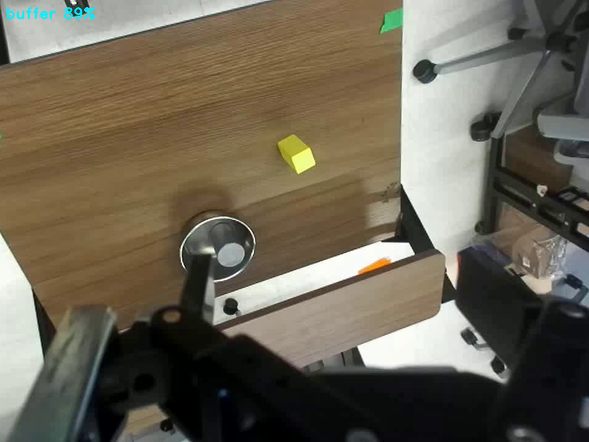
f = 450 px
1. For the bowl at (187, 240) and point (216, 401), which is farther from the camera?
bowl at (187, 240)
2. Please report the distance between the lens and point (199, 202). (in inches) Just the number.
27.1
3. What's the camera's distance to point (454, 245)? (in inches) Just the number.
85.2
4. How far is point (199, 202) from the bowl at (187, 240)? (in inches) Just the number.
2.5
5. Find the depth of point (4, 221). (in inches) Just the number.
23.0
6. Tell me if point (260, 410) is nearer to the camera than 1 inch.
No
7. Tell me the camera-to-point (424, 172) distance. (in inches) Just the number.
73.1
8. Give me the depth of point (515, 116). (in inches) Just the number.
69.1
